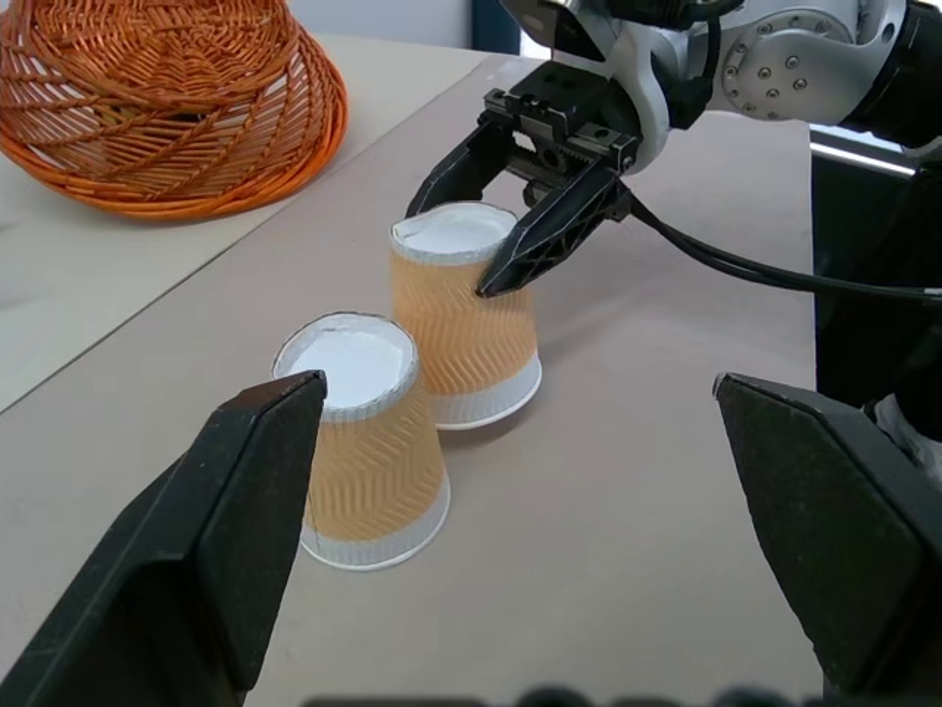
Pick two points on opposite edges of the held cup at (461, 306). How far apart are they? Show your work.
True span ≈ 9.9 cm
Edges: (442, 205), (485, 425)
Span in the image = √((485 − 442)² + (425 − 205)²) = 224 px
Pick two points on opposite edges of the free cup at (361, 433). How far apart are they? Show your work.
True span ≈ 10.1 cm
Edges: (341, 312), (384, 566)
Span in the image = √((384 − 341)² + (566 − 312)²) = 258 px
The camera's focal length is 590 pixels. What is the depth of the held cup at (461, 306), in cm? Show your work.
Depth = focal length × true span ÷ span in the image = 590 × 9.9 ÷ 224 = 26.1 cm
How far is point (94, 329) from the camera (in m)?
0.342
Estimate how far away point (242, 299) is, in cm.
36.2
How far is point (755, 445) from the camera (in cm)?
9.1
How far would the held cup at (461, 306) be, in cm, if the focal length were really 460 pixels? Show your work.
Depth = focal length × true span ÷ span in the image = 460 × 9.9 ÷ 224 = 20.3 cm
